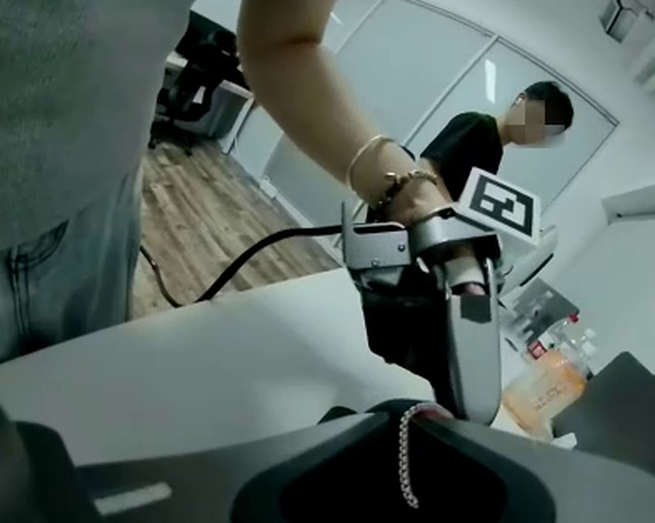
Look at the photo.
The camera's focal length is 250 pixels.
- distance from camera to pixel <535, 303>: 90.2 centimetres
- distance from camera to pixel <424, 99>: 176.3 centimetres
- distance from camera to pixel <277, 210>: 245.6 centimetres
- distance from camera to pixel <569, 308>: 60.2 centimetres
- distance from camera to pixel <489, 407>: 11.4 centimetres
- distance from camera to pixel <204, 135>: 292.9 centimetres
